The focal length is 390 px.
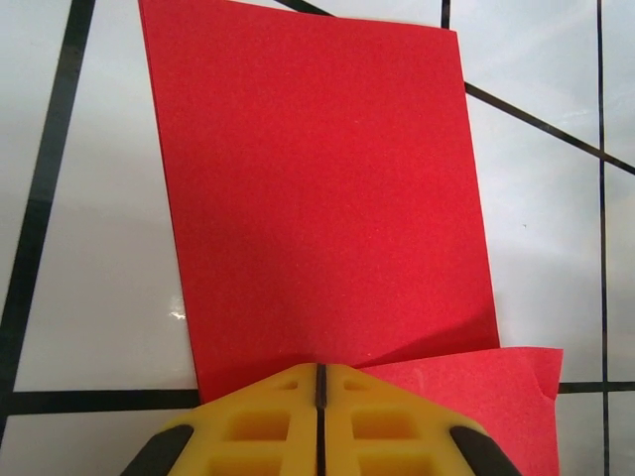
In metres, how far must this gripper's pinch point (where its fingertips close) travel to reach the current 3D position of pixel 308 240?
0.035

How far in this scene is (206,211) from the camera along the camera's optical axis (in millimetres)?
87

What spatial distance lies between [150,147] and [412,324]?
82 millimetres

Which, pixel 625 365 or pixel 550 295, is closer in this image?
pixel 550 295

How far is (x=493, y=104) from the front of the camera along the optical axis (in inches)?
5.53

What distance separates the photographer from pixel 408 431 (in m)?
0.069

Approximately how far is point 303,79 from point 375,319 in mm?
67

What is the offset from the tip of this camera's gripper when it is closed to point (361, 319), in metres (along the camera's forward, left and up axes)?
(0.011, -0.011, 0.013)

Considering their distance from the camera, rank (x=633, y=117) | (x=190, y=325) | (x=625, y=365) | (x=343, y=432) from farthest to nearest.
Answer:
1. (x=633, y=117)
2. (x=625, y=365)
3. (x=190, y=325)
4. (x=343, y=432)

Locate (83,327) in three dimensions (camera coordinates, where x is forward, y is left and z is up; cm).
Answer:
(7.4, 4.4, -1.7)

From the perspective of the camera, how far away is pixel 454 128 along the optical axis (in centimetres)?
12.9

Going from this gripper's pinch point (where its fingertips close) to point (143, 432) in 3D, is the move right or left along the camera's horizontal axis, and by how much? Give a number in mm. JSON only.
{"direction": "left", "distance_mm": 36}

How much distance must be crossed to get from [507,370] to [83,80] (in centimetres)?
14.2

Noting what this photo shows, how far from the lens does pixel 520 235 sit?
0.141m

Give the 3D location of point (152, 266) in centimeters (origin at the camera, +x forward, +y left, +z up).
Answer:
(8.1, 3.4, -0.5)

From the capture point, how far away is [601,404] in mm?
157

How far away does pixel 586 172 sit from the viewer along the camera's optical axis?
0.550ft

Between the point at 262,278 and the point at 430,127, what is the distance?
7.3cm

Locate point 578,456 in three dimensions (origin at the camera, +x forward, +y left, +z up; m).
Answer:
(0.146, -0.099, -0.081)

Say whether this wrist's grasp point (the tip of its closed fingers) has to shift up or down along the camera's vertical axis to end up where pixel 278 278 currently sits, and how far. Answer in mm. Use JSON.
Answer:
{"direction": "up", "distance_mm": 25}

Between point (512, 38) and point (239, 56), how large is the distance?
0.114 m

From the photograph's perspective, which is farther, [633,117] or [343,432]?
[633,117]

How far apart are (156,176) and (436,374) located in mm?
93

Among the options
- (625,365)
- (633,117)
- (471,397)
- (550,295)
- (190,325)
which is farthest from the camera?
(633,117)

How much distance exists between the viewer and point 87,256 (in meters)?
0.076

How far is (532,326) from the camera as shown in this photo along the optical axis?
0.458 ft

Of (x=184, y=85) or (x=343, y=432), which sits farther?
(x=184, y=85)
